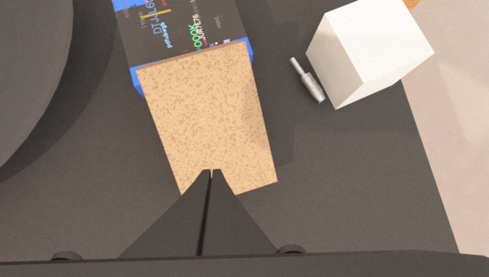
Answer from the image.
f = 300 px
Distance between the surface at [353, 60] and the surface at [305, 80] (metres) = 0.05m
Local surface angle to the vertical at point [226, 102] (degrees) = 58°
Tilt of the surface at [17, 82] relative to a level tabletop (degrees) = 29°
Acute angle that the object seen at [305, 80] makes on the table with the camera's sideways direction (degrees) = 58°
